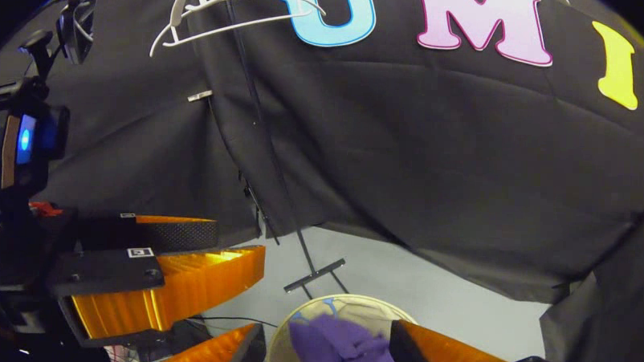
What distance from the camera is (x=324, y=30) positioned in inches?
22.22

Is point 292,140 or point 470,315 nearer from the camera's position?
point 470,315

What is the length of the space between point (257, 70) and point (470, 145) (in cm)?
67.1

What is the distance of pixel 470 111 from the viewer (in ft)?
1.621

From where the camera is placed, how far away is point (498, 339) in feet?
1.449

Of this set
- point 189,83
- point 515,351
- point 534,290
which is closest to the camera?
point 515,351

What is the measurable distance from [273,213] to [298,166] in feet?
0.811

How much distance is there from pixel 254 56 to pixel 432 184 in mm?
697

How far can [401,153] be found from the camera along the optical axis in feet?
2.156

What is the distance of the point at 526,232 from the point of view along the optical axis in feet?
1.716

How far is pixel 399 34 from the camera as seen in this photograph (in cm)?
48.4

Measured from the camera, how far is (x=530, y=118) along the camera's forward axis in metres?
0.410

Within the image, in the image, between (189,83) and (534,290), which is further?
(189,83)

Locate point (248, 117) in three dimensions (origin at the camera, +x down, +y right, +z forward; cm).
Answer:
(-27.2, -26.9, 90.4)

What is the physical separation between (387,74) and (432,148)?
0.235 m

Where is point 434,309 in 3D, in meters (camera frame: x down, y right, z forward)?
(0.403, 0.323, 0.593)

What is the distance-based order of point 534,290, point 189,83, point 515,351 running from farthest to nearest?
1. point 189,83
2. point 534,290
3. point 515,351

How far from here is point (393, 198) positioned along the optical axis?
742mm

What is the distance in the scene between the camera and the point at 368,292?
27.48 inches

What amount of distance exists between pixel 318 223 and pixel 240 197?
34.4 cm

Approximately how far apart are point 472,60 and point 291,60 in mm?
483

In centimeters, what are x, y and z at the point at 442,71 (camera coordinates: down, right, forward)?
(-28.7, 26.4, 48.2)

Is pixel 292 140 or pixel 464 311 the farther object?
pixel 292 140
